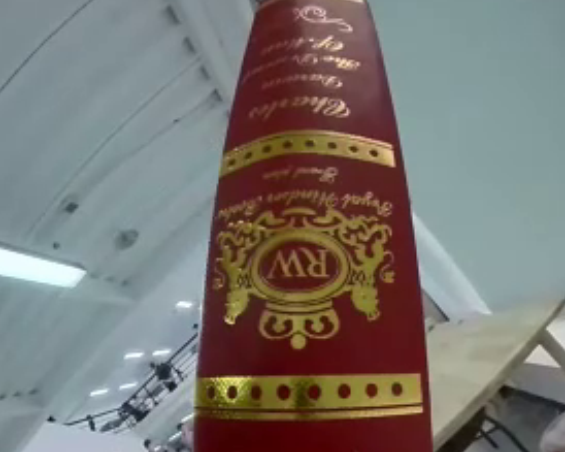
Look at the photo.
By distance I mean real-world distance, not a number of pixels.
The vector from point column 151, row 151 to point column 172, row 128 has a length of 22 centimetres.
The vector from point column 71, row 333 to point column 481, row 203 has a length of 368 centimetres.
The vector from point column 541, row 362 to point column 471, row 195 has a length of 80 centimetres.
